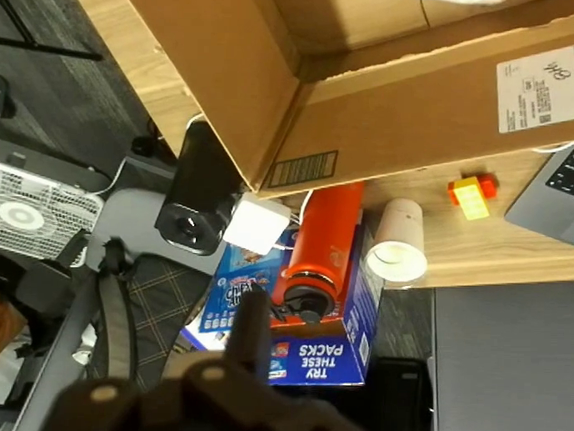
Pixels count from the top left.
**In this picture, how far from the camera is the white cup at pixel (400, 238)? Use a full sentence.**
The distance from the camera to the white cup at pixel (400, 238) is 86.2 centimeters.

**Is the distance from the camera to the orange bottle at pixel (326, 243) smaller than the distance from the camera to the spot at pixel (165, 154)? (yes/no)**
Yes.

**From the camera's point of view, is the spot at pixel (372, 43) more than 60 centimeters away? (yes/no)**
Yes.

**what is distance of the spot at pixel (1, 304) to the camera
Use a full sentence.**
The distance between the lens and the spot at pixel (1, 304) is 276.8 centimeters.

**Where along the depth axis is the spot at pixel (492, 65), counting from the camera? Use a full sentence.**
In this image, the depth of the spot at pixel (492, 65) is roughly 59.8 centimeters.

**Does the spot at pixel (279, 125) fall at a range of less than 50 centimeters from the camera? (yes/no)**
No.

